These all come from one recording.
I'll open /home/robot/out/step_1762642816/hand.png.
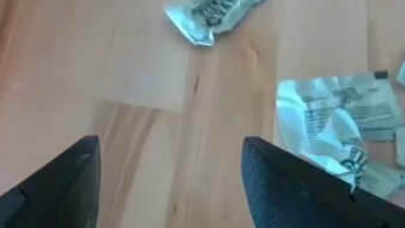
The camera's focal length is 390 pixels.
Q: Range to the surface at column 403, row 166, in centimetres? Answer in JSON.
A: {"result_cm": 19.1}
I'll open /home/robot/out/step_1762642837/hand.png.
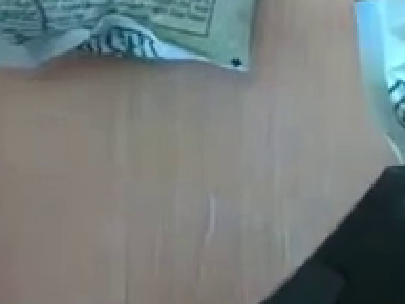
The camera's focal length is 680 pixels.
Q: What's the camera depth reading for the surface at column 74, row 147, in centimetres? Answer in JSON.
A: {"result_cm": 13.0}
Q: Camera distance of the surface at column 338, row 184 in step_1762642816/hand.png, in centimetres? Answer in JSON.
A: {"result_cm": 8.2}
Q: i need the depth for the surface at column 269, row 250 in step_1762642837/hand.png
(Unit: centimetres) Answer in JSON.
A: {"result_cm": 11.5}
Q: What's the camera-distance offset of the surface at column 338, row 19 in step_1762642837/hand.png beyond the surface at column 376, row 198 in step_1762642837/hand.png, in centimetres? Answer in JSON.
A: {"result_cm": 2.4}
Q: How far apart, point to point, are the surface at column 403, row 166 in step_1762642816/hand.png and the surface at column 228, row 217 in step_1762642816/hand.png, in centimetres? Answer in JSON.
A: {"result_cm": 8.0}
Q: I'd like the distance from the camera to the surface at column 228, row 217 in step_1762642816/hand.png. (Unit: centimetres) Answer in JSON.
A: {"result_cm": 18.0}
